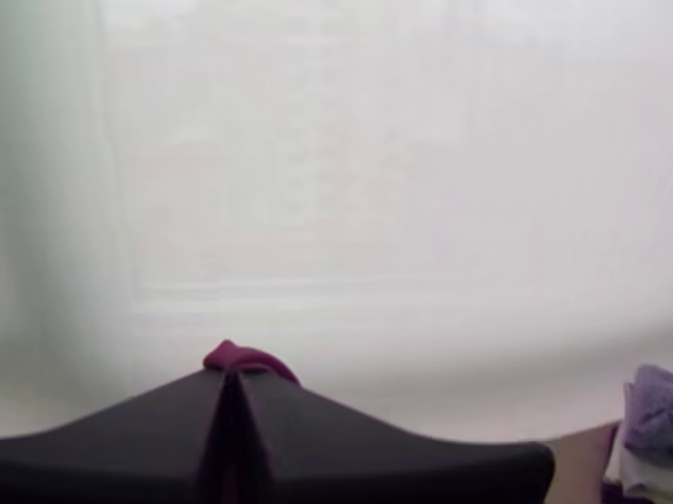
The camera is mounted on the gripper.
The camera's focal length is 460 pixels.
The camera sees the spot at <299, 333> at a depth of 54.6 cm.
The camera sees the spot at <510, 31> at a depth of 42.7 cm.
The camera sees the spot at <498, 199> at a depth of 51.9 cm.
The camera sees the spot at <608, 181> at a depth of 54.4 cm.
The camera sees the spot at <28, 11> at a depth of 31.2 cm.
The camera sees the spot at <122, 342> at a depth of 50.4 cm.
